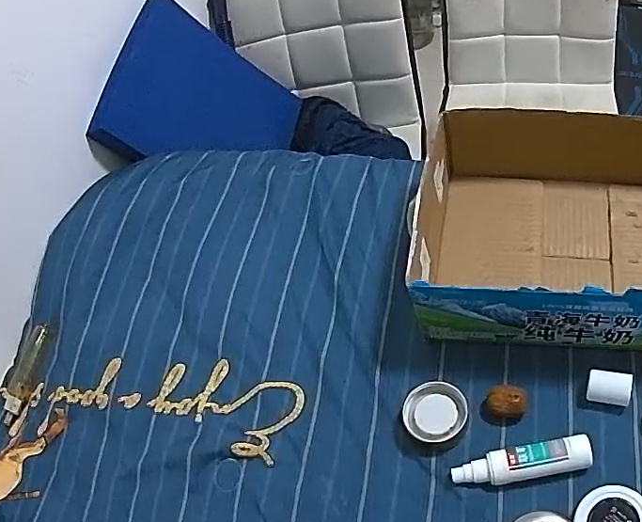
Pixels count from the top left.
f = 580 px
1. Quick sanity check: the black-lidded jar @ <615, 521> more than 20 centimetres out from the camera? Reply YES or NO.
YES
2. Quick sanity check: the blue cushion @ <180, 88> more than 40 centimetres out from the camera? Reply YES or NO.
YES
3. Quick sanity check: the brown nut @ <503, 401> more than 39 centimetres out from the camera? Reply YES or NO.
YES
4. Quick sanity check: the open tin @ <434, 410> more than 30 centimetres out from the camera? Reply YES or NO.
YES
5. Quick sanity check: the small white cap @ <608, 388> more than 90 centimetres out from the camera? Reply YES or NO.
NO
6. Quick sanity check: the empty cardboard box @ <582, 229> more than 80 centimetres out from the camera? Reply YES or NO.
NO
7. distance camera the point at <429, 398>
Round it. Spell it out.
Fifty-three centimetres
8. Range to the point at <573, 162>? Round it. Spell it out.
Sixty-four centimetres
